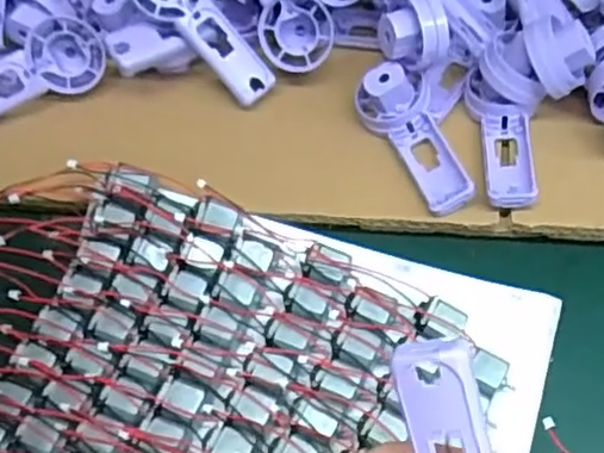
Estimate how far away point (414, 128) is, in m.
0.364
